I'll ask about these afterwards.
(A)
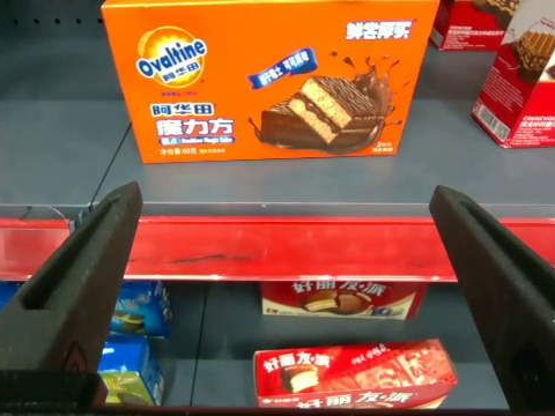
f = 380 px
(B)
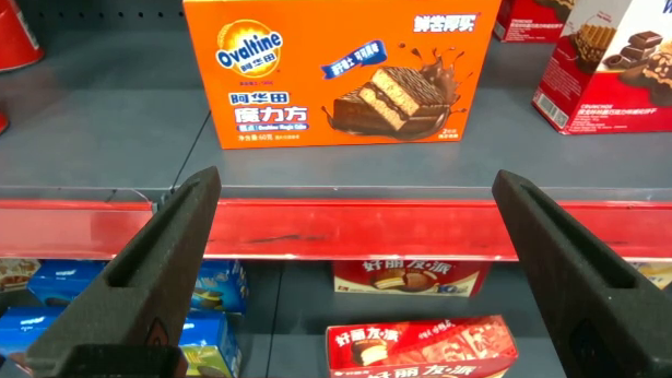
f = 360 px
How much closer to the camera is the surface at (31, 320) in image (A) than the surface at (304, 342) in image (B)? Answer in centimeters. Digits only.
50.7
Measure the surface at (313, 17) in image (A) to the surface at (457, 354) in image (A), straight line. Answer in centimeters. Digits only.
58.3
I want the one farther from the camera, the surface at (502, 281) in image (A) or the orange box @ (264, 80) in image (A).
orange box @ (264, 80) in image (A)
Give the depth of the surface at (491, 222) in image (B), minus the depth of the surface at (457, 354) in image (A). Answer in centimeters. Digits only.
-37.1
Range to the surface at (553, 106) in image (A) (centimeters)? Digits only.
25.3
